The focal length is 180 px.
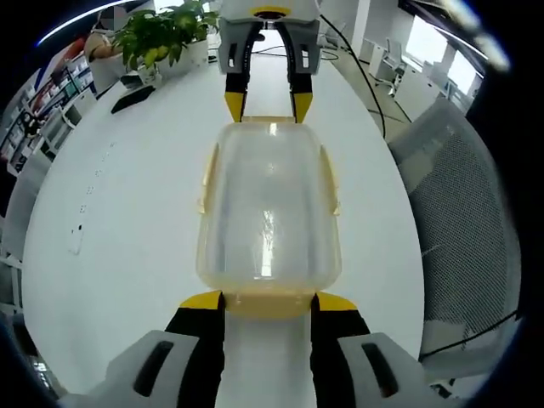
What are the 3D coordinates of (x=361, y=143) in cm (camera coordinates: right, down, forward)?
(16.7, -12.1, 27.9)

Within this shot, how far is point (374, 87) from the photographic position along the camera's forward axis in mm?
2077

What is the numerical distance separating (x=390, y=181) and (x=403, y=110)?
9.280 feet

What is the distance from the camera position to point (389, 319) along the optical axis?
156mm

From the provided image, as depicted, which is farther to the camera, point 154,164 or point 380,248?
point 154,164

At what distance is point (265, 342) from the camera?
0.15 m

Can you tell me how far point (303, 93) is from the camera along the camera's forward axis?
0.16 metres

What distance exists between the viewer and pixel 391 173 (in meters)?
0.25

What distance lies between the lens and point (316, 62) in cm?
13.1

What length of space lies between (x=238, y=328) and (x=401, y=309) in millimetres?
205

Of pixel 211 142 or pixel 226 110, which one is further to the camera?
pixel 226 110

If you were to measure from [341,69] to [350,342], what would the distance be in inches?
145.95

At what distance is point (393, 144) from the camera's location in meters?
0.28

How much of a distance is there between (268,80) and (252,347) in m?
0.53

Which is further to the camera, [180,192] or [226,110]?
[226,110]

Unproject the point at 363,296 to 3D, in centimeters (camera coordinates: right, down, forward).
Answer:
(11.0, 10.0, 17.2)

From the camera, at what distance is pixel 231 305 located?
0.359ft

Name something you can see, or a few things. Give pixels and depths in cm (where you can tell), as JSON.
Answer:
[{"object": "white table", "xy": [127, 220], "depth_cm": 20.5}, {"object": "container", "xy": [269, 208]}]
